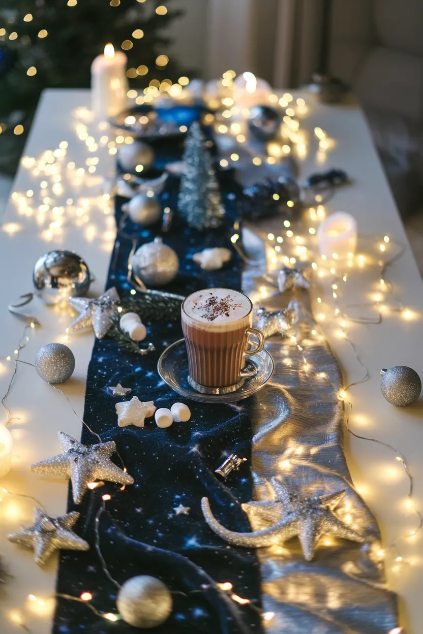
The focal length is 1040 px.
In terms of depth, which comes first from the camera: the glass saucer or the white pillar candle located at (109, 83)? -> the glass saucer
I need the width of the white pillar candle located at (109, 83). Use m. -> 0.07 m
Hey, how wide's the glass mug of hot chocolate located at (219, 339)? Use m. -> 0.09 m
Can you tell how far the glass mug of hot chocolate located at (219, 339) is from the camera? Use m. -> 1.17 m
